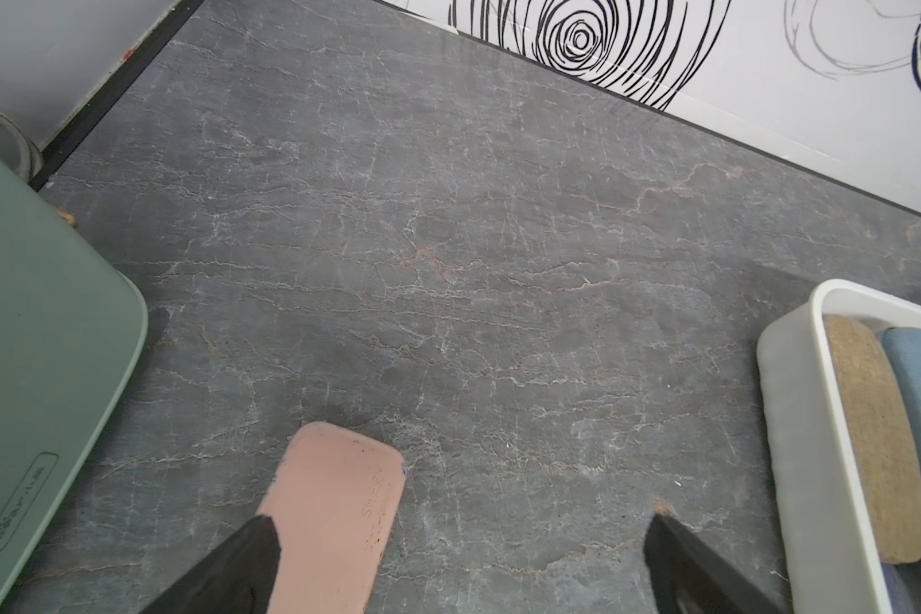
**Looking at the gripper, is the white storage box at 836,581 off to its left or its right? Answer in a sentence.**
With the gripper as reference, the white storage box at 836,581 sits to the right.

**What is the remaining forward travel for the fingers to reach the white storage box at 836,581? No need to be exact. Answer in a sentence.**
The gripper's remaining advance to be level with the white storage box at 836,581 is 3 inches.

